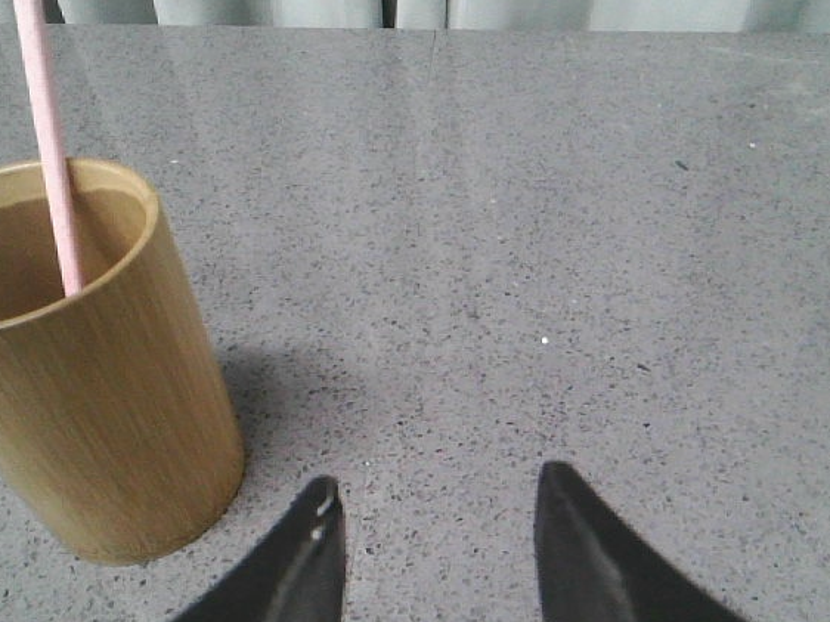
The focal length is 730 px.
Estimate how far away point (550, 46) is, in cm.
57.0
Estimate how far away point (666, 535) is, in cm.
28.1
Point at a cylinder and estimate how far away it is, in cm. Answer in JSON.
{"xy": [99, 418], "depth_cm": 21.8}
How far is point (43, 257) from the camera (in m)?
0.258
